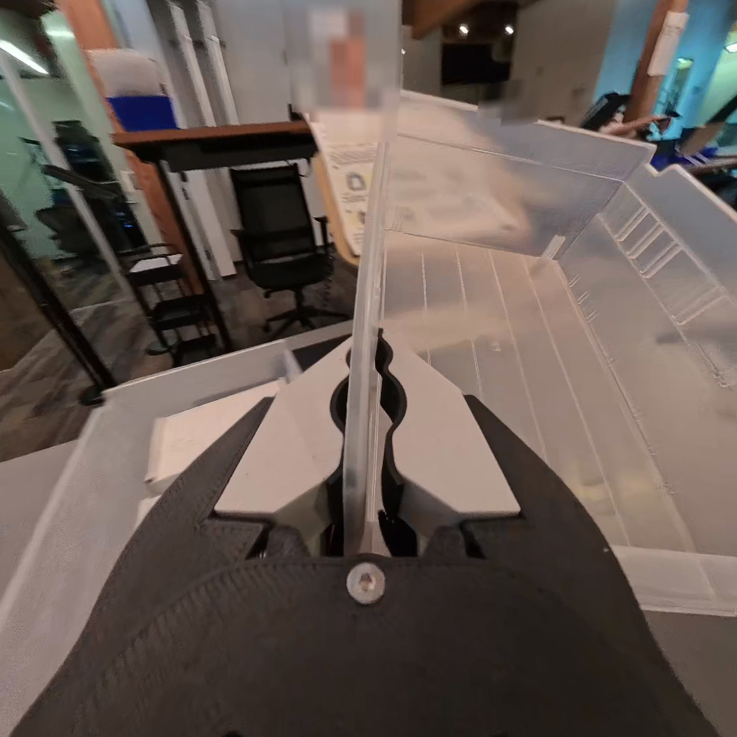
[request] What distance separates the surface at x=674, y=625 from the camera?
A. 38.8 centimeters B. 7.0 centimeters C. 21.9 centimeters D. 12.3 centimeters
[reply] C
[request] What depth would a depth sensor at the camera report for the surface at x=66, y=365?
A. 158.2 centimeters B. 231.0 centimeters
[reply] B
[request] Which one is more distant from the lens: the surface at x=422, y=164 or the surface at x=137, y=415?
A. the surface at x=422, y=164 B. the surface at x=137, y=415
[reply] B
